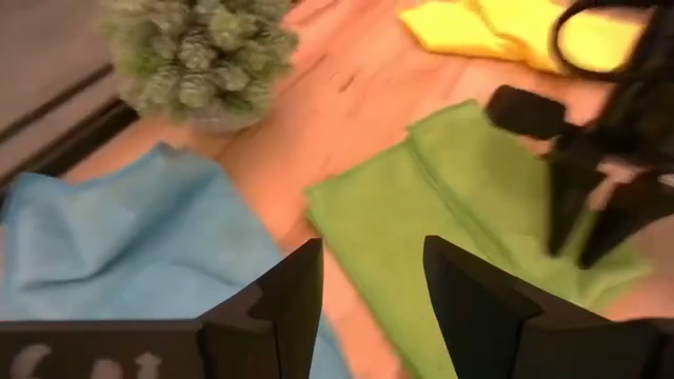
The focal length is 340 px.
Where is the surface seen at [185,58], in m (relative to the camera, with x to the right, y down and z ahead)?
(-0.100, -0.087, 0.220)

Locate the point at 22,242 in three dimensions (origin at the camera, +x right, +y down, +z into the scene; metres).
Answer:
(-0.246, 0.039, 0.261)

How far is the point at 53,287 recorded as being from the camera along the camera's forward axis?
244 millimetres

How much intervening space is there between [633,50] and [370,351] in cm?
27.7

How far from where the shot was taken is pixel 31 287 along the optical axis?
0.243 m

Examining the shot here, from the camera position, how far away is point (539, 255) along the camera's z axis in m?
0.265

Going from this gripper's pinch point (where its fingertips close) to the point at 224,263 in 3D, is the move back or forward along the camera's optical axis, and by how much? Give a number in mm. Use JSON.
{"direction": "forward", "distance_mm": 137}

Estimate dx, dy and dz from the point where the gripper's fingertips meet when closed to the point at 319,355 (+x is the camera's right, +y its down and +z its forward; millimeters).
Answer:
(-24, 88, 113)

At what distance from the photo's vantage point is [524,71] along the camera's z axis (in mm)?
386

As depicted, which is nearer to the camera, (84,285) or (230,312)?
(230,312)

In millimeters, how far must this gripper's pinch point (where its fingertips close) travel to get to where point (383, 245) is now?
160

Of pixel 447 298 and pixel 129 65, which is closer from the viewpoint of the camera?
pixel 447 298

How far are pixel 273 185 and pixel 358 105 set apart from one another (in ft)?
0.414

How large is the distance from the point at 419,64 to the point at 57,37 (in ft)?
1.401

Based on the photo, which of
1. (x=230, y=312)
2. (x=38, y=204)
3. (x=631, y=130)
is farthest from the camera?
(x=38, y=204)

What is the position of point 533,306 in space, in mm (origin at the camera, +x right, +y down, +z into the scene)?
(35, 21, 61)

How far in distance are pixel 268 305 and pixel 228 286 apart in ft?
0.611

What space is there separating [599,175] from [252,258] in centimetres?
25.1

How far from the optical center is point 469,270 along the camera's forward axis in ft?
0.258

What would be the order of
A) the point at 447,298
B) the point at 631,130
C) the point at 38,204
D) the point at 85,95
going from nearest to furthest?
the point at 447,298 < the point at 631,130 < the point at 38,204 < the point at 85,95

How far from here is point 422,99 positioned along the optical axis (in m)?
0.358

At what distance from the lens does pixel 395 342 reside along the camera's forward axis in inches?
9.05

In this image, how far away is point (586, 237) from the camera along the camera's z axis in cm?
27.4

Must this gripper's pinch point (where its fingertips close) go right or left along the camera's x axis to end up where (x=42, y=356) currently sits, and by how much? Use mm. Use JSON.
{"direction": "left", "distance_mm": 42}

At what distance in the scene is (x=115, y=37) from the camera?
22.4 centimetres

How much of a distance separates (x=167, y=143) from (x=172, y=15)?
13.7cm
